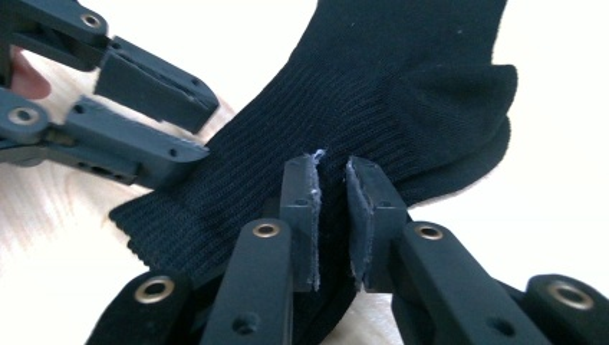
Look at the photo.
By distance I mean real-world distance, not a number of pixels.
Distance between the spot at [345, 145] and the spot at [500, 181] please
63 mm
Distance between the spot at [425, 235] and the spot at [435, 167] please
42 mm
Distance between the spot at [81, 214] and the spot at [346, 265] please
107 mm
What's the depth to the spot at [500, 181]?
118 mm
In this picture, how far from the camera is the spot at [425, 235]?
66 mm
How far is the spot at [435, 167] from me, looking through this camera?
102 mm
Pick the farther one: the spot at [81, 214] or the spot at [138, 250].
the spot at [81, 214]
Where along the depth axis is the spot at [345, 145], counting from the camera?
106 mm
